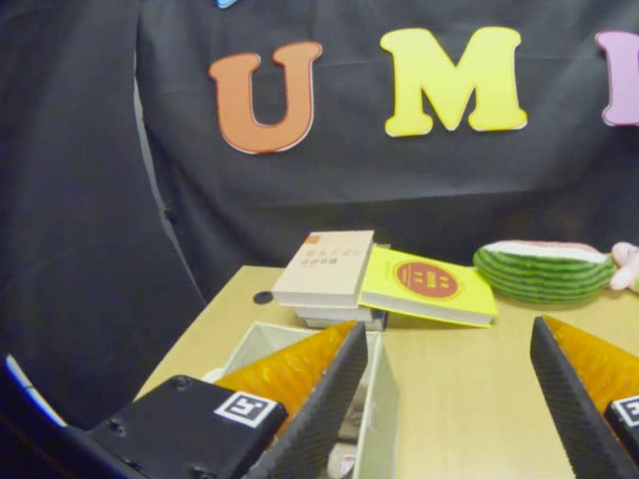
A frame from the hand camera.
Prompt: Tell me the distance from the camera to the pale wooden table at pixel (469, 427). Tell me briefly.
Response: Close to 414 mm.

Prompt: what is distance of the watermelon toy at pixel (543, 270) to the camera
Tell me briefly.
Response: 564 mm from the camera.

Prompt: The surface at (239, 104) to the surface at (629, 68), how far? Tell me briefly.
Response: Around 1115 mm, point to point.

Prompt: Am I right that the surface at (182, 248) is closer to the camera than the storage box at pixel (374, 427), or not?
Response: no

